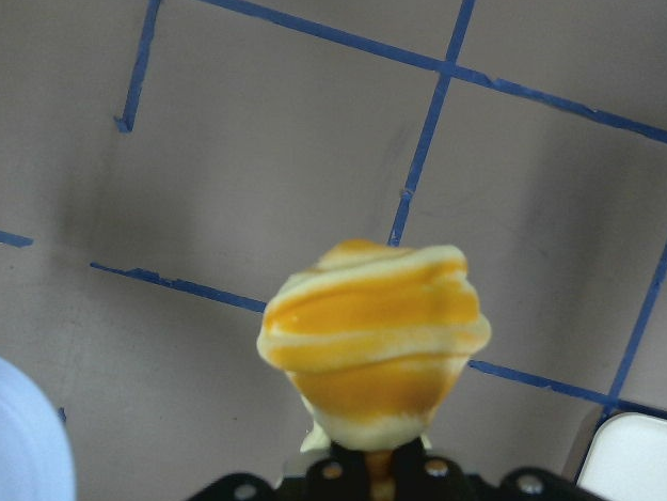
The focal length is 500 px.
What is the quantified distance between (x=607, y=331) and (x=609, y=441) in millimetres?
107

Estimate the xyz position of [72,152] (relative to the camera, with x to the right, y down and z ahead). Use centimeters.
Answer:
(-21.9, -8.2, 41.6)

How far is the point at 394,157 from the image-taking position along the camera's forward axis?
1.382 feet

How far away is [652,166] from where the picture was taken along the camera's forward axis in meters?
0.427

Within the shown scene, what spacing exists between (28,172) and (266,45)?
22.7 cm

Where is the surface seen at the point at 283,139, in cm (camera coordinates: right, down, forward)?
(-4.2, -9.3, 41.7)

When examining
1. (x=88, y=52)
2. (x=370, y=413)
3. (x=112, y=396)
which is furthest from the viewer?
(x=112, y=396)

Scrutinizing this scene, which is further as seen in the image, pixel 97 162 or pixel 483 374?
pixel 483 374

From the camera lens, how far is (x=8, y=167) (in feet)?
1.368

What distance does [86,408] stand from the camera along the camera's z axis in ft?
1.474

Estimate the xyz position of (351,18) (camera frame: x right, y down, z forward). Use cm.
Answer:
(1.5, -18.8, 40.3)

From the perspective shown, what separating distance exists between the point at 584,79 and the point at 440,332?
379 millimetres

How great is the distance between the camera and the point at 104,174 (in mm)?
419

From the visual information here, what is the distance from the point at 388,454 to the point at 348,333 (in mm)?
33

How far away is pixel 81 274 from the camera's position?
16.98 inches

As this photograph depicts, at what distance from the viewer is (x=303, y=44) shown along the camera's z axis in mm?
406

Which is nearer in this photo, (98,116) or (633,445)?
(98,116)

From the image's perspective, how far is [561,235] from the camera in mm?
435

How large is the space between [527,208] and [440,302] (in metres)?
0.339

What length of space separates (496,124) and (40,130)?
0.383m

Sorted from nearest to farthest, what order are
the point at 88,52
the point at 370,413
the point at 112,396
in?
the point at 370,413 < the point at 88,52 < the point at 112,396

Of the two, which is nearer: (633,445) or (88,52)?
(88,52)

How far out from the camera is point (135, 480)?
1.514 feet
